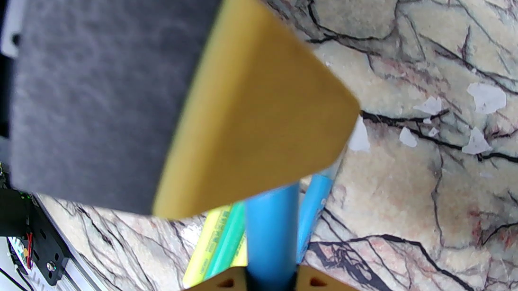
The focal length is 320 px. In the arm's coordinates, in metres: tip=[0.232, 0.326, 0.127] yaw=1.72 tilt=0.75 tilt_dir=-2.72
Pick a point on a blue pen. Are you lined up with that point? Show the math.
Blue pen: pixel (272, 223)
Going straight down, the gripper lands at: (280, 257)
Offset right in the picture ≈ 0.002 m
Offset up in the picture ≈ 0.014 m
Picture right, in the arm's axes = (cos(yaw), sin(yaw)) = (cos(1.72), sin(1.72)) = (-0.149, 0.989)
Picture up, in the arm's axes = (-sin(yaw), cos(yaw)) = (-0.989, -0.149)
Move = offset right × picture right + offset up × picture up = 0.002 × (-0.149, 0.989) + 0.014 × (-0.989, -0.149) = (-0.014, 0.000) m
New position = tip + move = (0.232, 0.326) + (-0.014, 0.000) = (0.218, 0.326) m
Distance to move = √((-0.014)² + 0.000²) = 0.014 m
Lined up (within 0.02 m)? 0.014 < 0.02, so yes
